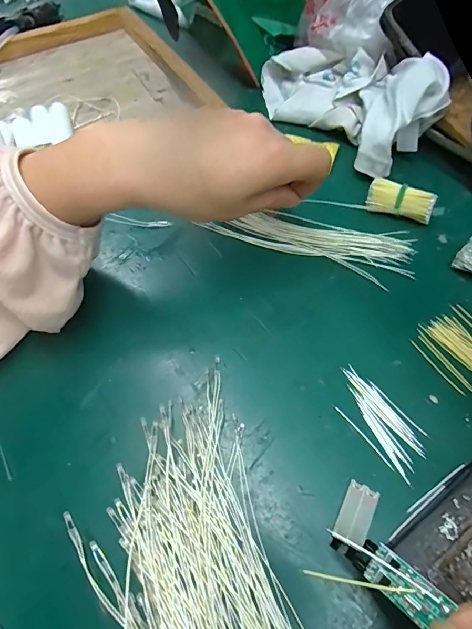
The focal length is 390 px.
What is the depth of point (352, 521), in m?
0.20
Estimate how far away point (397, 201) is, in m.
0.30
